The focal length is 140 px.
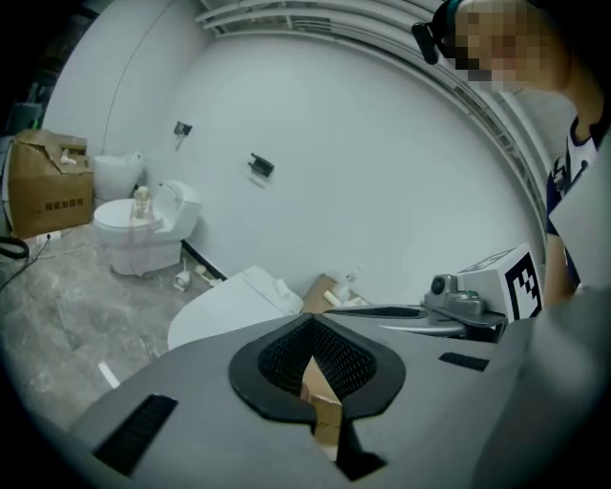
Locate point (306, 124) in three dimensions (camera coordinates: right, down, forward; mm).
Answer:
(-19, -862, 870)

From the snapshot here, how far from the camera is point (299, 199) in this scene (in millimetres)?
974

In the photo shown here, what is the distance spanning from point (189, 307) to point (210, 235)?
0.882 meters

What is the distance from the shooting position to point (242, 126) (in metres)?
0.931

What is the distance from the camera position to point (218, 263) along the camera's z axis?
1.172m

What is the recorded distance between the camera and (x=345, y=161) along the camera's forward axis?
2.897ft

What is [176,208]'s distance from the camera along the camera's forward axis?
0.788 meters

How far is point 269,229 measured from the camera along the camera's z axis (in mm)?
1043

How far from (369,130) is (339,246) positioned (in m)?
0.861

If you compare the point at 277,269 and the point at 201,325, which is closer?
the point at 201,325

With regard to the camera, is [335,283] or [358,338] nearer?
[358,338]

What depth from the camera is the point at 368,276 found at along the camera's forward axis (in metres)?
0.990

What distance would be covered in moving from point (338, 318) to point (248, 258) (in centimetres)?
113.8

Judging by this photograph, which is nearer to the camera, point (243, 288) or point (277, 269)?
point (243, 288)

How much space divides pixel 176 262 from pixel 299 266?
1.096 metres

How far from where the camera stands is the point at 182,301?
796mm

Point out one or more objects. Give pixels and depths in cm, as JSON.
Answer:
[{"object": "lid", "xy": [224, 307], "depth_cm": 52.4}]

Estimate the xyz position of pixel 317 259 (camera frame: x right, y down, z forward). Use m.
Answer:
(0.057, 0.113, 1.026)
